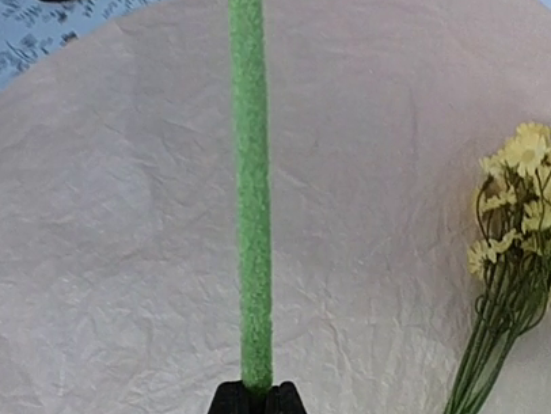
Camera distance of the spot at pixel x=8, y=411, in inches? approximately 10.0 in
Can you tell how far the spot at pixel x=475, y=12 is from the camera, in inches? approximately 11.9 in
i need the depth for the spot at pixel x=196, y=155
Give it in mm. approximately 295 mm
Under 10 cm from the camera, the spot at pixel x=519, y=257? no
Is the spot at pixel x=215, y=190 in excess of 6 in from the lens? yes
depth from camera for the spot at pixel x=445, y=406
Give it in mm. approximately 231 mm
